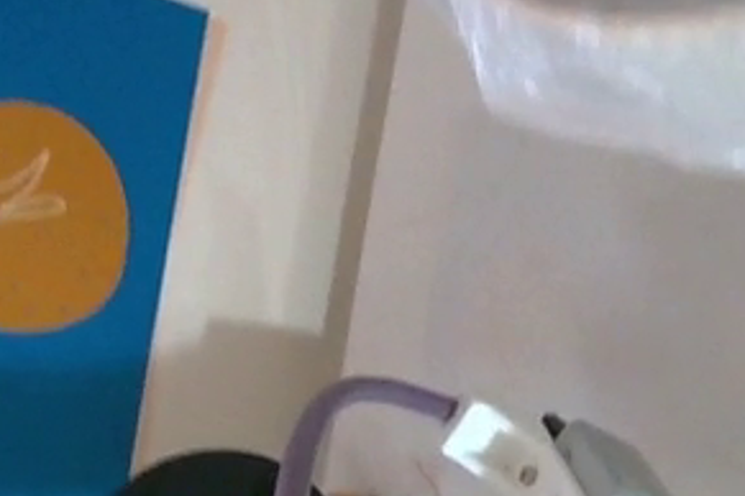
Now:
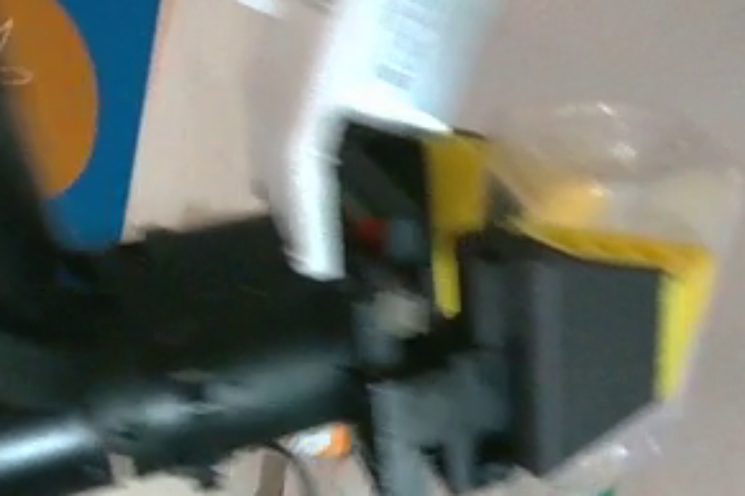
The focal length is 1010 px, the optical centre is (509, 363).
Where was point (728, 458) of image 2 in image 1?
out of view
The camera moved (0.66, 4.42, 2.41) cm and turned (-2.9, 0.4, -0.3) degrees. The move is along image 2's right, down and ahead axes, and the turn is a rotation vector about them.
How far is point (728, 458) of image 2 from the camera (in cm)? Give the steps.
In image 1: out of view, so can't triangulate
Depth: about 45.7 cm
